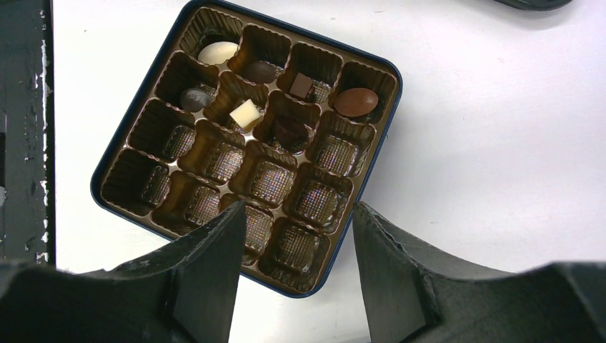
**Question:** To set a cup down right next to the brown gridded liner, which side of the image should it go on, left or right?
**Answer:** Left.

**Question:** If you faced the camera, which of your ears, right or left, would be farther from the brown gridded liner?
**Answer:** Left.

